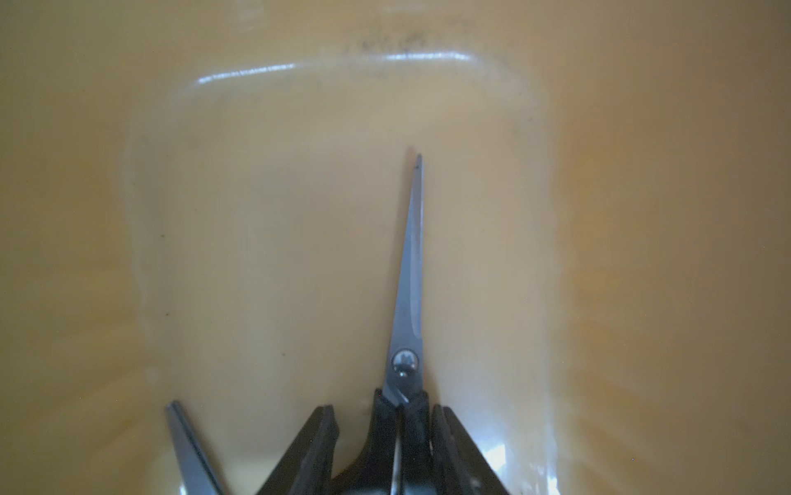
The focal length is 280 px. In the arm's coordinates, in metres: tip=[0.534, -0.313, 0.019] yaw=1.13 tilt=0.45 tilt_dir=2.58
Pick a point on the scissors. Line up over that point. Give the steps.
Scissors: pixel (421, 456)
Spot straight below the gripper: (388, 410)
Offset right in the image ≈ 0.010 m
Offset up in the image ≈ -0.010 m
Image right, in the arm's axes = (cos(yaw), sin(yaw)) = (cos(1.13), sin(1.13)) = (0.427, 0.904)
Image up, in the arm's axes = (-sin(yaw), cos(yaw)) = (-0.904, 0.427)
Move = offset right × image right + offset up × image up = 0.010 × (0.427, 0.904) + (-0.010) × (-0.904, 0.427) = (0.013, 0.005) m
New position = tip + move = (0.534, -0.313) + (0.013, 0.005) = (0.547, -0.308) m
Length of the move = √(0.013² + 0.005²) = 0.014 m
Lined up to begin with (within 0.02 m)? 0.014 < 0.02, so yes
